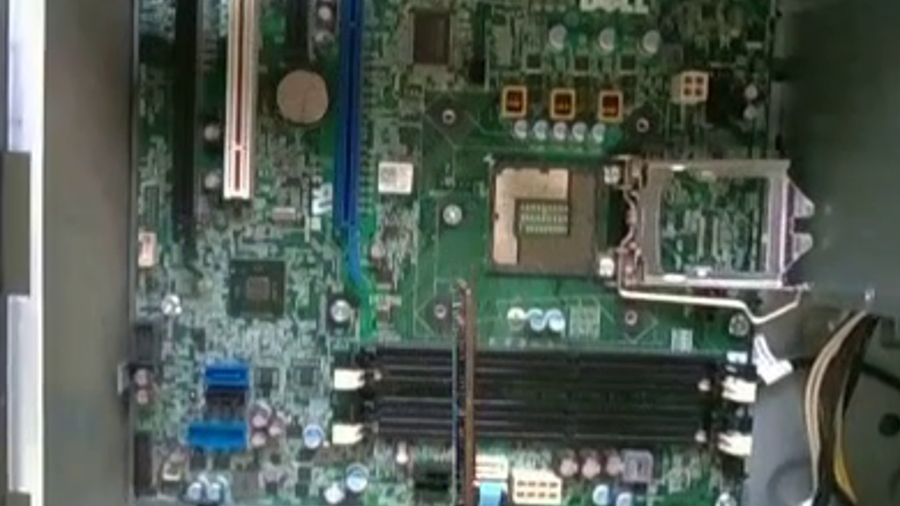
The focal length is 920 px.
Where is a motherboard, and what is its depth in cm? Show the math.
Pixel: (393, 114)
Endpoints: (136, 179), (792, 193)
Size in pixels = √((792 - 136)² + (193 - 179)²) = 656 px
True size ≈ 24.7 cm
Depth = focal length · true size / size in pixels = 920 · 24.7 / 656 = 34.6 cm
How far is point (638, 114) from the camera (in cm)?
35.4
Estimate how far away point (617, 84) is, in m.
0.353
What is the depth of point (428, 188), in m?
0.355
